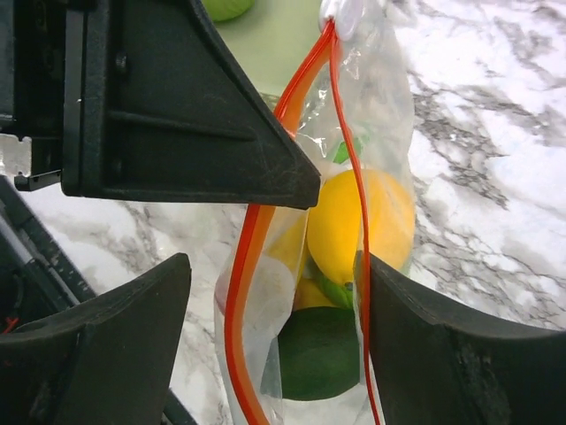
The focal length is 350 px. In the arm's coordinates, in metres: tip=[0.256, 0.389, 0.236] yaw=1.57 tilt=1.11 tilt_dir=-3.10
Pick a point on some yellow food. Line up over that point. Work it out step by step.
Yellow food: at (334, 220)
Where the gripper would land: (300, 281)
Gap right in the picture ≈ 0.030 m
Gap up in the picture ≈ 0.028 m
Picture right, in the arm's axes = (cos(yaw), sin(yaw)) = (cos(1.57), sin(1.57)) = (0.001, 1.000)
Picture up, in the arm's axes = (-sin(yaw), cos(yaw)) = (-1.000, 0.001)
Move = gap right × picture right + gap up × picture up = 0.030 × (0.001, 1.000) + 0.028 × (-1.000, 0.001) = (-0.028, 0.030) m
Target = tip + move = (0.256, 0.389) + (-0.028, 0.030) = (0.228, 0.419) m
Distance to move = √((-0.028)² + 0.030²) = 0.041 m
Lined up to begin with (within 0.02 m)? 0.041 ≥ 0.02, so no
